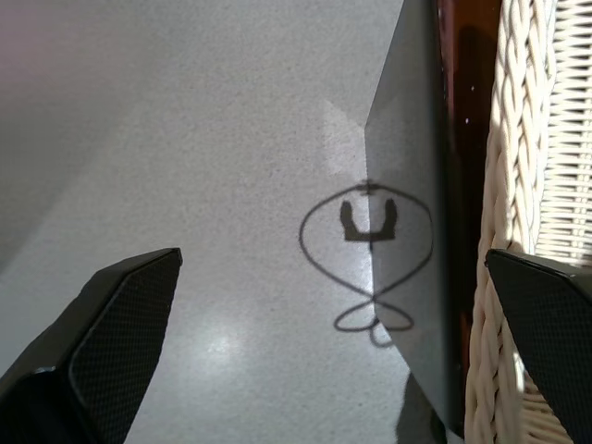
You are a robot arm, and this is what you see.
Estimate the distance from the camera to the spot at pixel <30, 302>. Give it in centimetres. 72.2
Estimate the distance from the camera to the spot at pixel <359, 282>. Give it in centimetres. 53.6
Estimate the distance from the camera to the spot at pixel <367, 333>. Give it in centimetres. 53.1
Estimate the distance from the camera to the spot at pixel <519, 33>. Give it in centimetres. 11.7
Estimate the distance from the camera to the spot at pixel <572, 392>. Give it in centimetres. 7.6
